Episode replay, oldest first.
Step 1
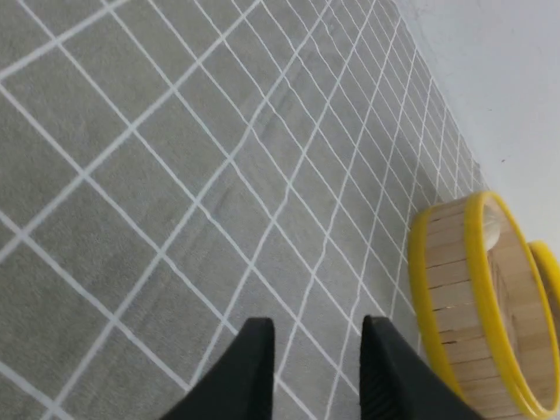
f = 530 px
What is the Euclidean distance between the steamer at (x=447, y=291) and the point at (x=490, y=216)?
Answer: ~16.1 cm
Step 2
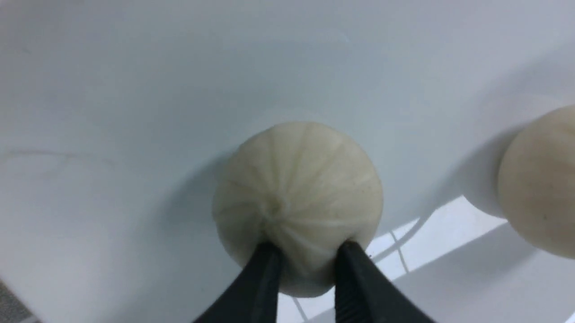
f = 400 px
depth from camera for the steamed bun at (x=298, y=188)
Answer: ~10.3 cm
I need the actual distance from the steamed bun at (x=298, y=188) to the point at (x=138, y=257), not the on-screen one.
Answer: ~6.6 cm
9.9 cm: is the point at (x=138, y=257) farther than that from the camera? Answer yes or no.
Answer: yes
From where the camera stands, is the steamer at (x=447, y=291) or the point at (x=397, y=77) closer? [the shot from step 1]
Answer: the steamer at (x=447, y=291)
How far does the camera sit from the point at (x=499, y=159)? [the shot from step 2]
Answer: ~14.7 cm
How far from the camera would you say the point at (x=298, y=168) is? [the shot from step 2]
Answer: ~10.5 cm
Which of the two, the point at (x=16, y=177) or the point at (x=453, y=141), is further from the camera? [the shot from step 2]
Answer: the point at (x=453, y=141)
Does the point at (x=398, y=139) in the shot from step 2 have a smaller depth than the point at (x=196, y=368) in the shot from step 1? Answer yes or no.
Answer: yes
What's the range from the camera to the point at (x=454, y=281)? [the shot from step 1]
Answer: ~43.6 cm
